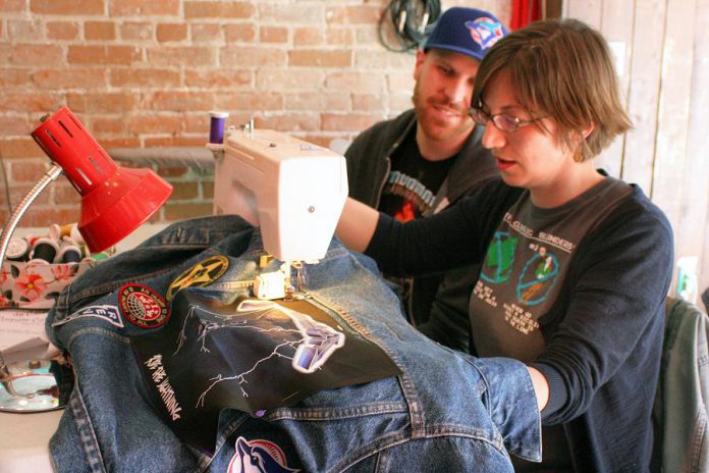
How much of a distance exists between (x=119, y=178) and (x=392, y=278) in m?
1.14

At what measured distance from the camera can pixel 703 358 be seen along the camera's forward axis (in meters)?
1.45

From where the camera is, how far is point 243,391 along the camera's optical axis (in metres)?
0.93

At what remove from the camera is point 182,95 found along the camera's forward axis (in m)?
3.20

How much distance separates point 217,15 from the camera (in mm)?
3162

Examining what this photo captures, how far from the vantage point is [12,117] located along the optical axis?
9.98ft

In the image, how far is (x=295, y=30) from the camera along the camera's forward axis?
10.7ft

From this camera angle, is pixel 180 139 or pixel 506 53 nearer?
pixel 506 53

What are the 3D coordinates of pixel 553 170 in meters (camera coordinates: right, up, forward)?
(0.40, 0.13, 1.51)

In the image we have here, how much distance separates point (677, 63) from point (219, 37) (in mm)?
2051

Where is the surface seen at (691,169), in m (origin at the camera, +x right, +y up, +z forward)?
(1.57, 0.31, 3.49)

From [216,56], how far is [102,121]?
55 centimetres

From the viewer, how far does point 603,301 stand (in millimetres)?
1318

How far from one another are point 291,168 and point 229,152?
0.97ft

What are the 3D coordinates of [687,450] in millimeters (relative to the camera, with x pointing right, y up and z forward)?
(643, -413, 1445)

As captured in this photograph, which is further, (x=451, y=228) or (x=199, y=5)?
(x=199, y=5)

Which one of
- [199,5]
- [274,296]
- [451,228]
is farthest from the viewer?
[199,5]

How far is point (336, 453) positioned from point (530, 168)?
0.82 m

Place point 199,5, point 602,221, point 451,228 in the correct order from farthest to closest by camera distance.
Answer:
point 199,5
point 451,228
point 602,221

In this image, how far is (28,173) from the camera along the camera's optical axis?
10.3ft

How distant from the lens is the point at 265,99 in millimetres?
3295

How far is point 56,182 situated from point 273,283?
236cm
